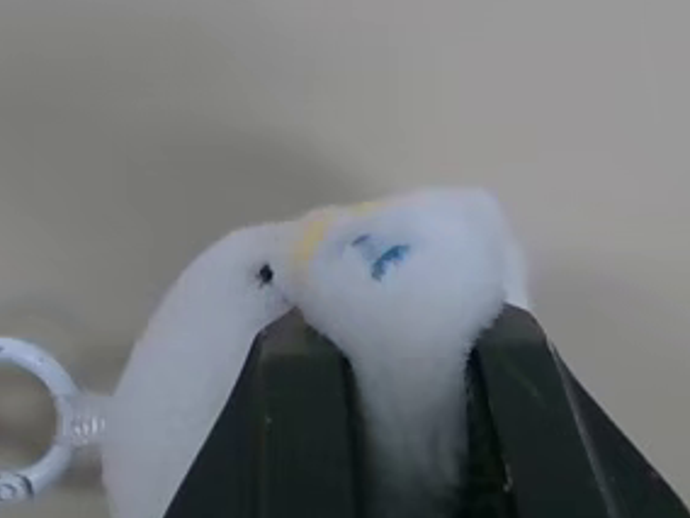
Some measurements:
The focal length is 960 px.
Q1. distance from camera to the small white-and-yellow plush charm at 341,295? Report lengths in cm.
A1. approximately 7.8 cm

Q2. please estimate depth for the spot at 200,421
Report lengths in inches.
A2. approximately 3.6 in

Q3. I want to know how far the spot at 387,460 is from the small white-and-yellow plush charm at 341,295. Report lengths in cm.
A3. approximately 1.4 cm

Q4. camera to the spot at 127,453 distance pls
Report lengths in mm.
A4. approximately 102 mm

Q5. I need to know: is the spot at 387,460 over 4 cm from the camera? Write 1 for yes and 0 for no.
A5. 1

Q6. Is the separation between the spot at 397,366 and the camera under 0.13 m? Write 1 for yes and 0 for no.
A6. 1

